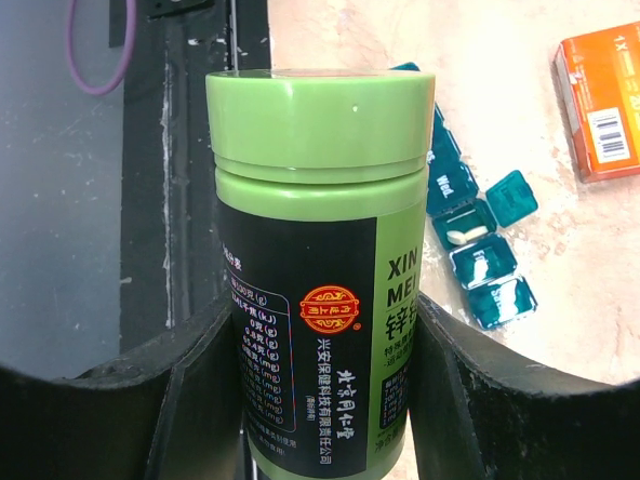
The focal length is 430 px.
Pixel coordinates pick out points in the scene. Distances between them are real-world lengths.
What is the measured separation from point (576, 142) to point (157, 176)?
0.339 metres

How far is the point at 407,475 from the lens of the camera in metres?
0.296

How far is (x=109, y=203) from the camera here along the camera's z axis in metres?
0.395

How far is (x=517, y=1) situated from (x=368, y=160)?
0.334m

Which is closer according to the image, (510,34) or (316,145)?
(316,145)

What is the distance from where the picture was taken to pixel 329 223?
82mm

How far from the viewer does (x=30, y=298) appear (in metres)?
0.403

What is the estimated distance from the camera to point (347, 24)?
0.364 m

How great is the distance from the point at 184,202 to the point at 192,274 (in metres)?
0.064

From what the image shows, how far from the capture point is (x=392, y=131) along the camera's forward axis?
8.0cm

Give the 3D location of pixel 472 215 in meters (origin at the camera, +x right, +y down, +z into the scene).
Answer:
(0.109, -0.017, 0.300)

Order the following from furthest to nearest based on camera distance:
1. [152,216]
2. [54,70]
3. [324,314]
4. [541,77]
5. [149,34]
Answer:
[54,70] > [149,34] > [152,216] > [541,77] > [324,314]

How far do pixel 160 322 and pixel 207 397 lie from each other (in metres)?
0.294

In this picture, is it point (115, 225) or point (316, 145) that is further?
point (115, 225)

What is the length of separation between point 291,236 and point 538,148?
284mm

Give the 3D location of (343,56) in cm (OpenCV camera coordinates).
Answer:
(2.0, -15.6, 36.0)

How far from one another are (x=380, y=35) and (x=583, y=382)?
1.141ft

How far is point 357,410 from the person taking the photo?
10.2 centimetres

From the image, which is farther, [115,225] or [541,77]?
[115,225]

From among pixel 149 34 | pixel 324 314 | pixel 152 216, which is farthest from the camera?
pixel 149 34

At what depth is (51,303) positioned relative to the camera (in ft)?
1.298

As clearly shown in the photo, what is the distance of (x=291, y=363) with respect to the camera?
0.096 meters

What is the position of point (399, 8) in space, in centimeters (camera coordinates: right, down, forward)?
(6.7, -19.4, 35.3)
